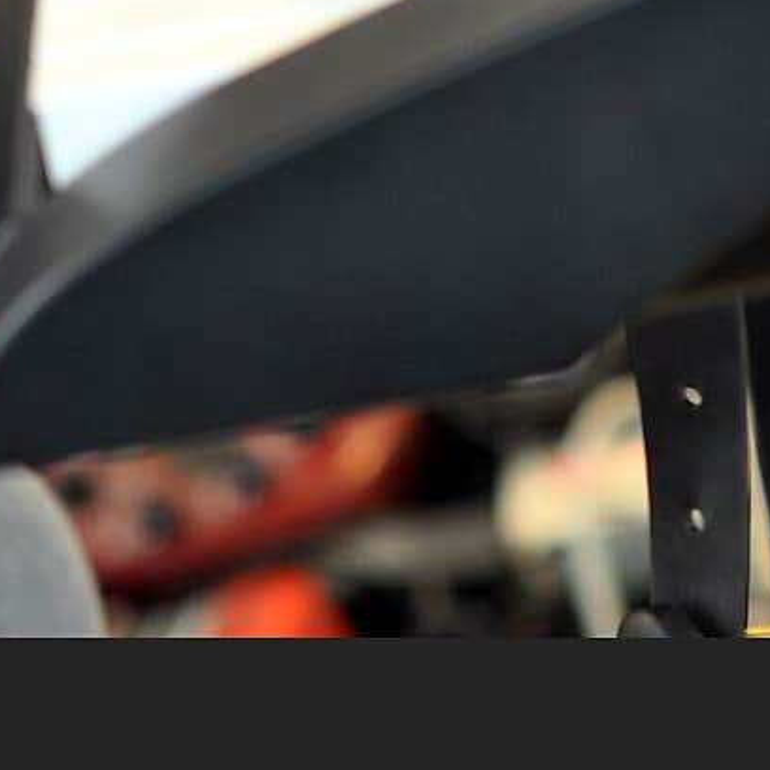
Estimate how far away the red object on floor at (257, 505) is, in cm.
180.1
